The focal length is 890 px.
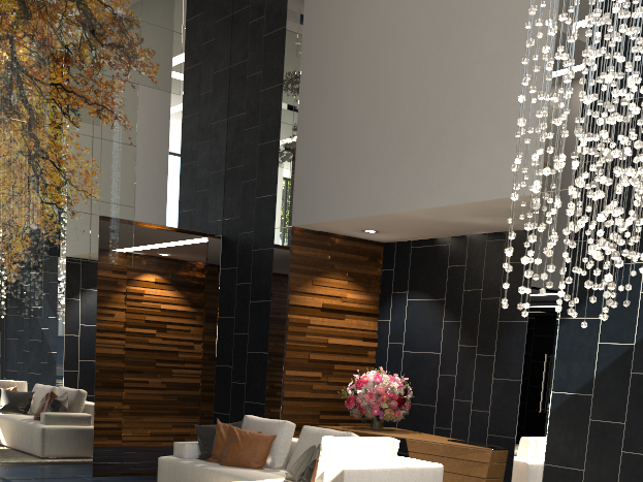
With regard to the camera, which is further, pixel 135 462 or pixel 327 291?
pixel 135 462

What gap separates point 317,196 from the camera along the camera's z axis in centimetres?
946

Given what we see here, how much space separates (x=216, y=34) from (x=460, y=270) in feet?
12.8

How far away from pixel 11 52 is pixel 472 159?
4107 mm

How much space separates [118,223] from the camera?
900 centimetres

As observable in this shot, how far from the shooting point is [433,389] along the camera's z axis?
954 cm

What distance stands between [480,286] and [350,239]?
5.41ft

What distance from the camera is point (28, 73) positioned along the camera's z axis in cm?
860

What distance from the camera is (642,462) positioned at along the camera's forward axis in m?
6.10

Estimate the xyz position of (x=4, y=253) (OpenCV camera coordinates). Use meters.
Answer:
(-2.85, 0.11, 8.27)

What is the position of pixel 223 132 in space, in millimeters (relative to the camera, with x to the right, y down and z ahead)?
(-1121, -1175, 10927)

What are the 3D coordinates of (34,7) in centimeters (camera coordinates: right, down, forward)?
(-252, -196, 870)

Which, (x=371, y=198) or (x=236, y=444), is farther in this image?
(x=371, y=198)

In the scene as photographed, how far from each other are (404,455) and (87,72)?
4961 millimetres

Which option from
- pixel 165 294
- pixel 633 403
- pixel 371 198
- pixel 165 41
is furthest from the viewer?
pixel 165 294

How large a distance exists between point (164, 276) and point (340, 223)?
4.97 m

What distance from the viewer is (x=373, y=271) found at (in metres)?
10.4

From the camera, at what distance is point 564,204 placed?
7.04m

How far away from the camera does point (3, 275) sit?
8.25m

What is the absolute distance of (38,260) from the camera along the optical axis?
27.8 ft

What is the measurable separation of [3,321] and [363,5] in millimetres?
4612

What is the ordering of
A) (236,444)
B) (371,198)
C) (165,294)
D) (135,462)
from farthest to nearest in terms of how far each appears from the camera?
(165,294)
(135,462)
(371,198)
(236,444)

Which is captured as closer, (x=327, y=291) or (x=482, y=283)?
(x=482, y=283)
